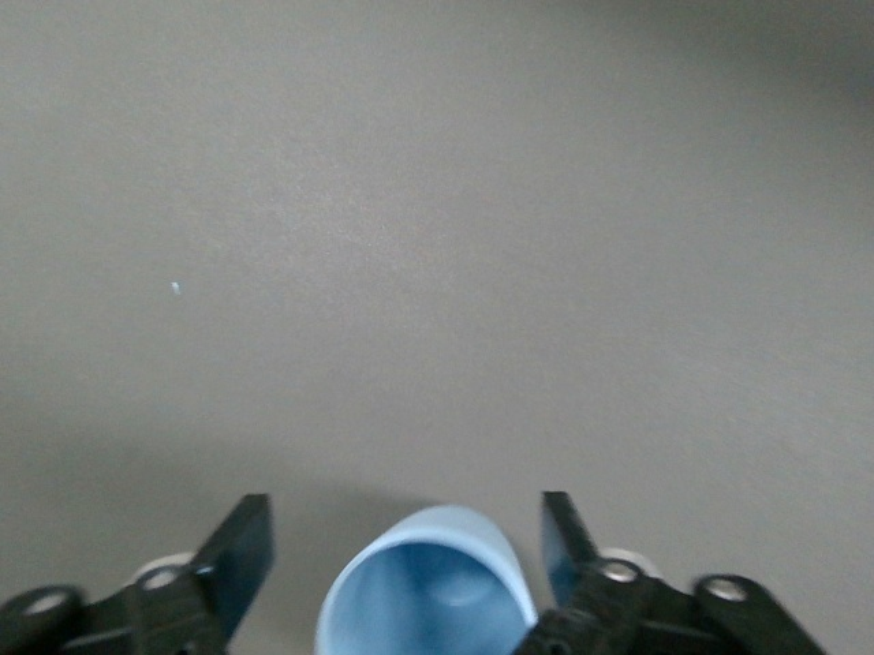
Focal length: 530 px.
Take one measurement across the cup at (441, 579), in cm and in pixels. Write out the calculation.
Actual size ≈ 8.7 cm
Opposite edges: (336, 579), (523, 579)
Size in pixels = 523 − 336 = 187 px
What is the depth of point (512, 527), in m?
0.293
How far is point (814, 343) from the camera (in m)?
0.295
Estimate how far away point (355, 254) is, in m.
0.325
